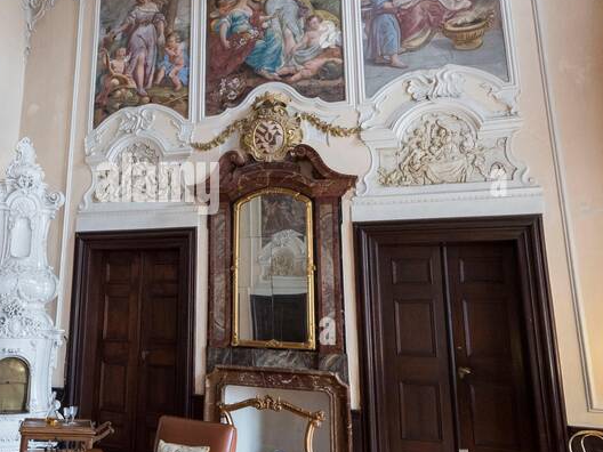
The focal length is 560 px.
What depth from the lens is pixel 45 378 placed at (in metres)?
5.57

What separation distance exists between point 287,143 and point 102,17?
335 cm

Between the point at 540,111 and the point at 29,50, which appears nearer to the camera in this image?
the point at 540,111

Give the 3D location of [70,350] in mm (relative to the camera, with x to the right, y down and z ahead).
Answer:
(-2845, 1540, 6306)

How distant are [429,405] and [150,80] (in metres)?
4.93

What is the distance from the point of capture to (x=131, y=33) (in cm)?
719

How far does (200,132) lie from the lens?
6.69m

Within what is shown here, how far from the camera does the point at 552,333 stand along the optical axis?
5.73 meters

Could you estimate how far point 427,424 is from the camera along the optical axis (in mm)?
5838

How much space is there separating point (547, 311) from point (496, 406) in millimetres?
1001

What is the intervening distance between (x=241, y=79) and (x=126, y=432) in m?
4.41

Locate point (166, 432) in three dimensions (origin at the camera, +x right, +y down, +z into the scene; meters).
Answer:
(-1.10, 1.64, 4.25)

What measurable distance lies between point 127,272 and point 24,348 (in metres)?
1.59

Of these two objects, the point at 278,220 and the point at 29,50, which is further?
the point at 29,50

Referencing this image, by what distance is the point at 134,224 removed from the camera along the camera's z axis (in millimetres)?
6531

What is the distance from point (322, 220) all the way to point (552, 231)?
2038mm

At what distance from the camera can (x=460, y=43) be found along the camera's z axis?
647 cm

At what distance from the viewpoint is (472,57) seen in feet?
21.1

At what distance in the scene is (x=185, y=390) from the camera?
19.8 ft

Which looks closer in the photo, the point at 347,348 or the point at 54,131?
the point at 347,348

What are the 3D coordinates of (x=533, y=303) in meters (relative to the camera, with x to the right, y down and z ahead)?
(1.98, 0.72, 5.82)
